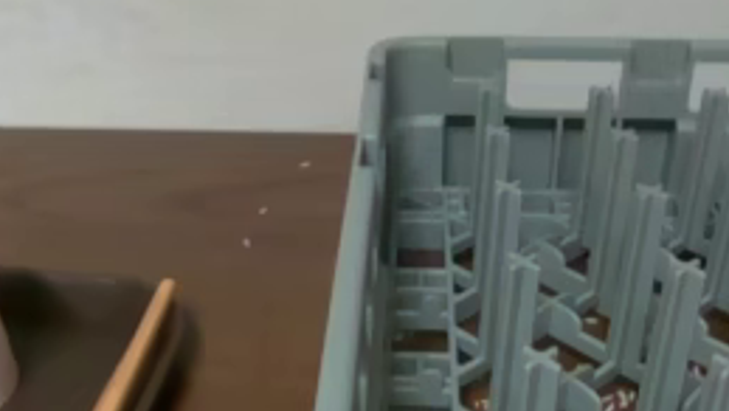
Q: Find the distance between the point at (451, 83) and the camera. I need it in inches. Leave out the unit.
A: 18.6
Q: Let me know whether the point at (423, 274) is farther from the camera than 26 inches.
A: no
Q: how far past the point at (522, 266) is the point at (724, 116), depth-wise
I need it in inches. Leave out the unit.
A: 5.5
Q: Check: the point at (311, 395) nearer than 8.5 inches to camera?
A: no
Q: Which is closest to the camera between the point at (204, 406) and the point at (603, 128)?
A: point at (204, 406)
